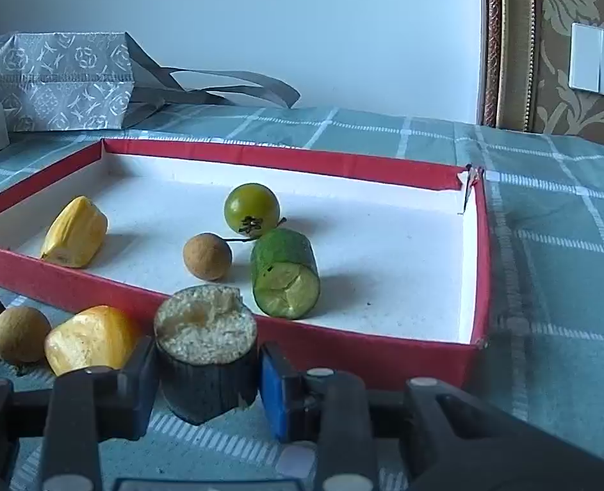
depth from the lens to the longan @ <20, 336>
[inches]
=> 7.3
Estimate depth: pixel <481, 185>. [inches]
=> 11.6
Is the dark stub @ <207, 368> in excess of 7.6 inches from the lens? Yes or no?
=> No
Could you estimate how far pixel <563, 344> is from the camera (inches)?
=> 8.7
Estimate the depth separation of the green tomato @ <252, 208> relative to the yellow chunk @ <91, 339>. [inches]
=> 4.1
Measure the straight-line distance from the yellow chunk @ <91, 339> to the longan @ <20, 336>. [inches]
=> 1.5
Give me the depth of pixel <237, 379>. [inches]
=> 4.7
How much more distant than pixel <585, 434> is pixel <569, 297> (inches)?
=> 3.4
